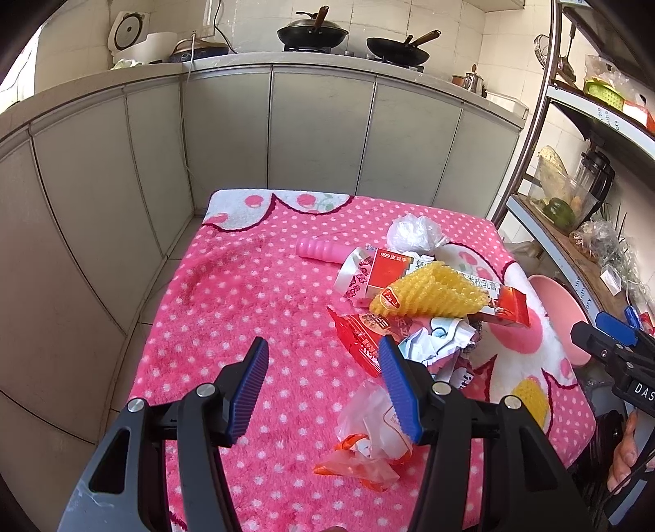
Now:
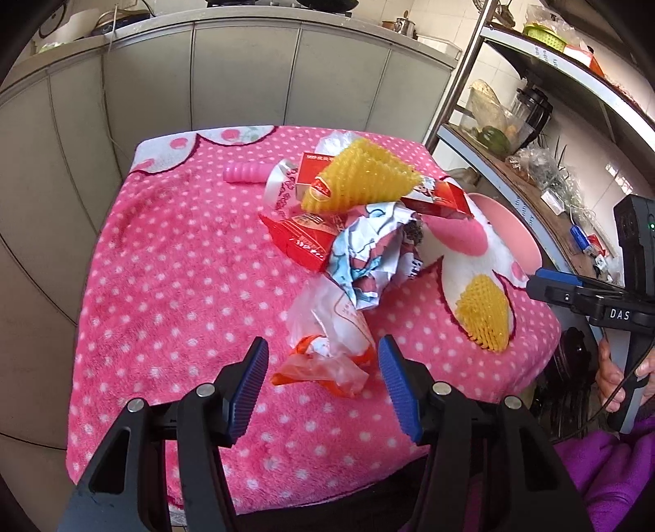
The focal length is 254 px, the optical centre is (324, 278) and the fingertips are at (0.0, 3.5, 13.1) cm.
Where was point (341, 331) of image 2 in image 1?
[385, 440]
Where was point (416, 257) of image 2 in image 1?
[469, 370]
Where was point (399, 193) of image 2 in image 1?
[463, 313]
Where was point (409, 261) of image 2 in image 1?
[461, 375]
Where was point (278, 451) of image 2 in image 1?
[304, 521]
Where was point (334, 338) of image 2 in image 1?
[377, 444]
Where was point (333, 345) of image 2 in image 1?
[374, 450]
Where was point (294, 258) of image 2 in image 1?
[356, 358]
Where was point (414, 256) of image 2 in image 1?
[467, 370]
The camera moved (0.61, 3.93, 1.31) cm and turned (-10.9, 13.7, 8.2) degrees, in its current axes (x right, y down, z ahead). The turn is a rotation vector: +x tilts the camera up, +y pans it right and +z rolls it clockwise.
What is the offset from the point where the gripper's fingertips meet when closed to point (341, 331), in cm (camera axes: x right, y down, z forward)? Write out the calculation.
Match in image 1: (385, 440)
Lens distortion: too large to triangulate
Estimated depth: about 14.4 cm
Right of the camera = (x - centre x) * depth / focal length = (341 - 324) * 14.4 / 254 = 1.0 cm
Down from the camera = (y - centre y) * depth / focal length = (331 - 278) * 14.4 / 254 = 3.0 cm
Offset = (right, down, depth) - fingertips = (1.0, 3.0, 14.4) - (0.0, 3.5, 13.1) = (1.0, -0.5, 1.3) cm
Between the fingers? maybe
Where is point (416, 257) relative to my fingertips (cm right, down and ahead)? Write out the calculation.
Match in image 1: (469, 370)
Lens distortion: too large to triangulate
Estimated depth: about 18.3 cm
Right of the camera: about 7.0 cm
Down from the camera: about -1.6 cm
Offset = (right, down, depth) - fingertips = (7.0, -1.6, 18.3) - (0.0, 3.5, 13.1) = (7.0, -5.1, 5.2) cm
Between the fingers? no
